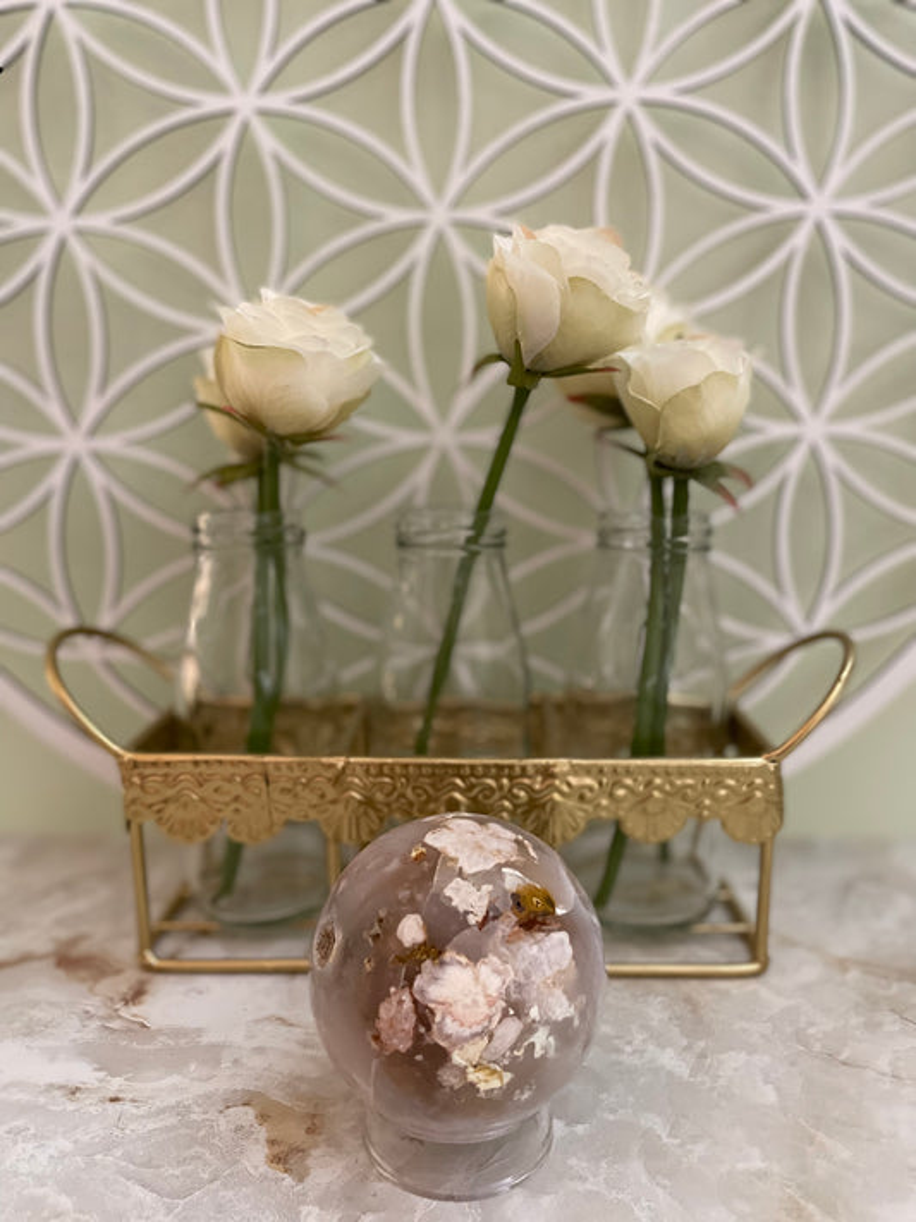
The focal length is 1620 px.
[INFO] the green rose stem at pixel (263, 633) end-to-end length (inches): 6.1
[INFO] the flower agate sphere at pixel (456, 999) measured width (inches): 3.0
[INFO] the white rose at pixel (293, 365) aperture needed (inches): 1.9
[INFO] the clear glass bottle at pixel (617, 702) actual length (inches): 5.7
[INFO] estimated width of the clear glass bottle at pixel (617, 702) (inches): 2.2
